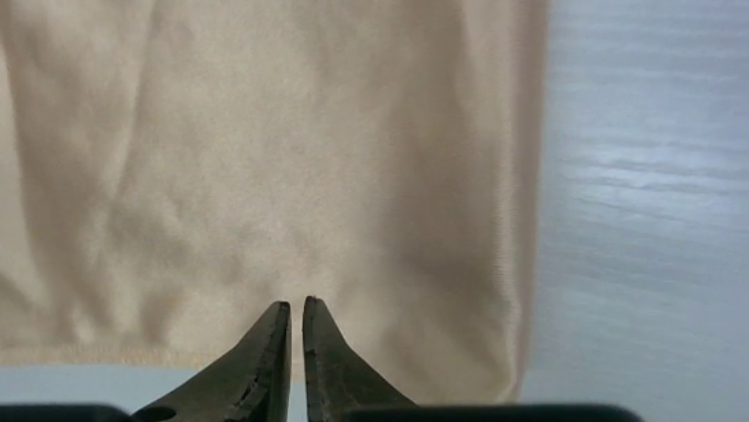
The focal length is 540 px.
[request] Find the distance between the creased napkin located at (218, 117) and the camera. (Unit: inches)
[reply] 6.7 inches
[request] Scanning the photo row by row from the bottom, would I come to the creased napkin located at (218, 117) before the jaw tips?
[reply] no
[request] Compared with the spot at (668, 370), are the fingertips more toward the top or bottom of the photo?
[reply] top
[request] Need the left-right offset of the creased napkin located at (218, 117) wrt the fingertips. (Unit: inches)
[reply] 1.0 inches left
